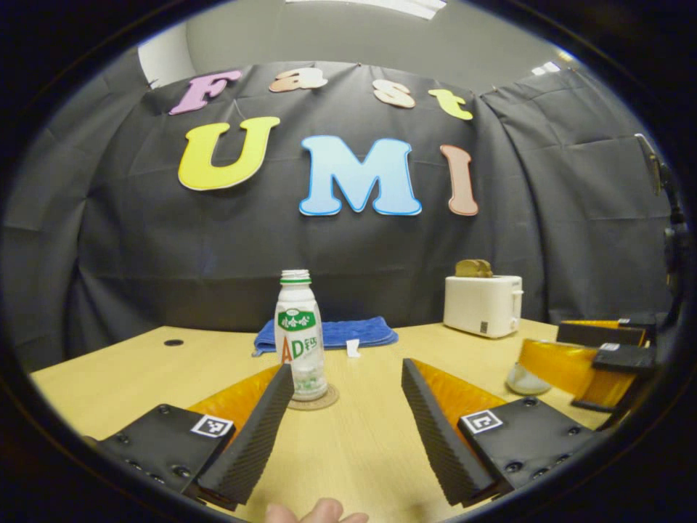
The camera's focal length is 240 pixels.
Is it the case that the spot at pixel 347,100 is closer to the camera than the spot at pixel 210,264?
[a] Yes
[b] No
b

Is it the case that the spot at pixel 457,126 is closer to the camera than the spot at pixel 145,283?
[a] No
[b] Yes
a

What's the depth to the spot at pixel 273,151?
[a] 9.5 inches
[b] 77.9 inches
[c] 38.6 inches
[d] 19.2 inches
d

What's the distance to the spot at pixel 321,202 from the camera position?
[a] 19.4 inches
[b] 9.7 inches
a

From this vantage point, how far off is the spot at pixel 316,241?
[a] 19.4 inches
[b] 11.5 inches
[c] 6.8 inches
a

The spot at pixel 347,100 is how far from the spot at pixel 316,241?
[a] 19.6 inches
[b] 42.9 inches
a

